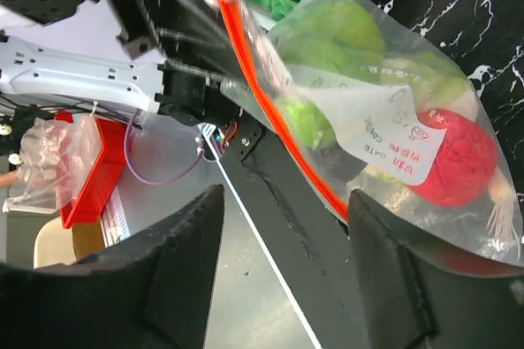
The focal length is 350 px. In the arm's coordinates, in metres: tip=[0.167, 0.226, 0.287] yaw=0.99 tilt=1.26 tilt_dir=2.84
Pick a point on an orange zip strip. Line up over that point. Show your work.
Orange zip strip: at (228, 7)
Where the gripper would land: (463, 223)
Error right in the picture ≈ -0.015 m
Error up in the picture ≈ 0.090 m
Picture right, in the arm's axes = (cos(yaw), sin(yaw)) = (cos(0.99), sin(0.99)) = (0.549, 0.836)
Picture up, in the arm's axes = (-sin(yaw), cos(yaw)) = (-0.836, 0.549)
Move = error right × picture right + error up × picture up = -0.015 × (0.549, 0.836) + 0.090 × (-0.836, 0.549) = (-0.083, 0.037) m
New position = tip + move = (0.167, 0.226) + (-0.083, 0.037) = (0.084, 0.263) m
Distance to move = √((-0.083)² + 0.037²) = 0.091 m
Lined up before the move (within 0.02 m)? 0.091 ≥ 0.02, so no
